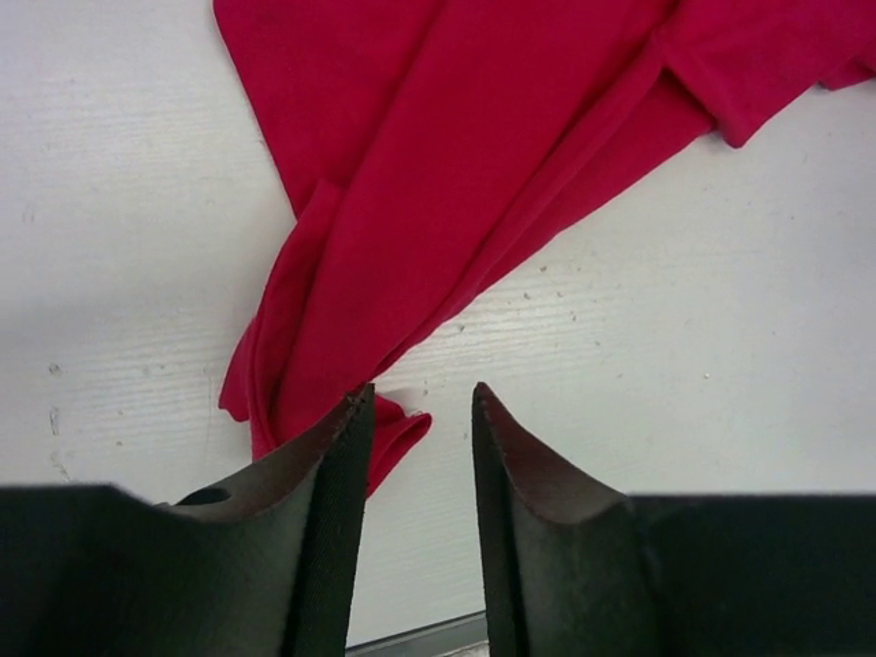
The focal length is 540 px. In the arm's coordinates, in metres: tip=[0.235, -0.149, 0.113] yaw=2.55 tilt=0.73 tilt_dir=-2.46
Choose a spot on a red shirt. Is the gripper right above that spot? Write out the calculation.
Red shirt: at (452, 166)
Spot straight below the gripper: (376, 362)
Offset right in the image ≈ 0.034 m
Offset up in the image ≈ 0.082 m
Image right, in the arm's axes = (cos(yaw), sin(yaw)) = (cos(2.55), sin(2.55)) = (-0.830, 0.558)
Image up, in the arm's axes = (-sin(yaw), cos(yaw)) = (-0.558, -0.830)
Move = offset right × image right + offset up × image up = 0.034 × (-0.830, 0.558) + 0.082 × (-0.558, -0.830) = (-0.074, -0.049) m
Target = tip + move = (0.235, -0.149) + (-0.074, -0.049) = (0.161, -0.198) m
Length of the move = √((-0.074)² + (-0.049)²) = 0.089 m
Lined up (within 0.02 m)? 0.089 ≥ 0.02, so no
